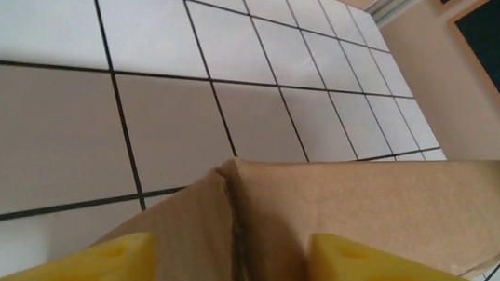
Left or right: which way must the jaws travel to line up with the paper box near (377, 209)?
right
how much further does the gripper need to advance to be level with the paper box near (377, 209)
27 mm
